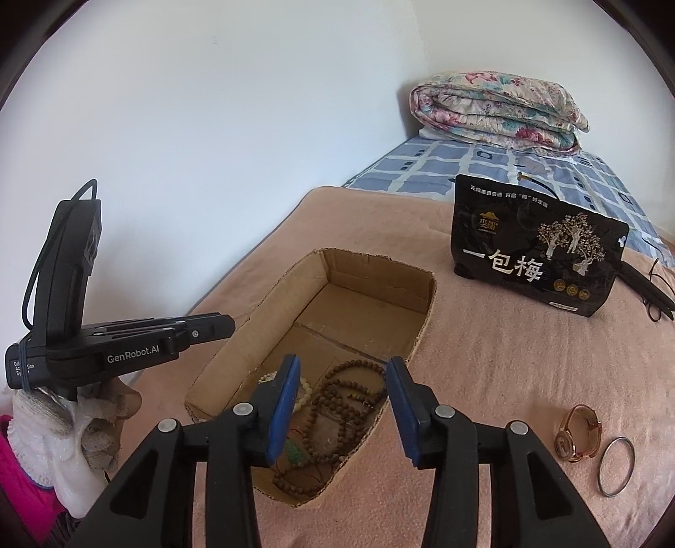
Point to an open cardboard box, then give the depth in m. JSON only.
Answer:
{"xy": [424, 291], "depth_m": 0.285}

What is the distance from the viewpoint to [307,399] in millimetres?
256

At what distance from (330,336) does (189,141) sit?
1.255 ft

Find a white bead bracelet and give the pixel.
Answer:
(306, 390)

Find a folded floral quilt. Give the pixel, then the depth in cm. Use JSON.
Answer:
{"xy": [498, 112], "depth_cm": 66.4}

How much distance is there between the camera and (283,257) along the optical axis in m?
0.46

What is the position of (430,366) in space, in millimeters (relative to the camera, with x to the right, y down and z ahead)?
(98, 79, 259)

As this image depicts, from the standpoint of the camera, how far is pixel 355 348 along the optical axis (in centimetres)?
29.1

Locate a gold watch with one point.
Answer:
(578, 434)

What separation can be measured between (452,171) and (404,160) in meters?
0.20

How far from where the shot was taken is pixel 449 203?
0.48 meters

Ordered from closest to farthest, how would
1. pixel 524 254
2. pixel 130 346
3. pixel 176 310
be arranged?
pixel 130 346, pixel 524 254, pixel 176 310

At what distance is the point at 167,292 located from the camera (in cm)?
37.8

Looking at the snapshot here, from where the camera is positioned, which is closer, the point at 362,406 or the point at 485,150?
the point at 362,406

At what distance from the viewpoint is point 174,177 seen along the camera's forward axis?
12.82 inches

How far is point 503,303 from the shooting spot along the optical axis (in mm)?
290

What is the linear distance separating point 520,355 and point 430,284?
137 mm

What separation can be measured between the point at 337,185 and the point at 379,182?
0.383 ft

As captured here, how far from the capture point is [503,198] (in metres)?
0.24

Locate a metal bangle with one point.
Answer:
(616, 466)

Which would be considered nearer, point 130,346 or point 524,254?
point 130,346

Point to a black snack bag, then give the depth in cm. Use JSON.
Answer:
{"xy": [536, 249], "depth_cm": 24.4}

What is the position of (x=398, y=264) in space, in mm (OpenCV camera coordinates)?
(67, -33, 288)
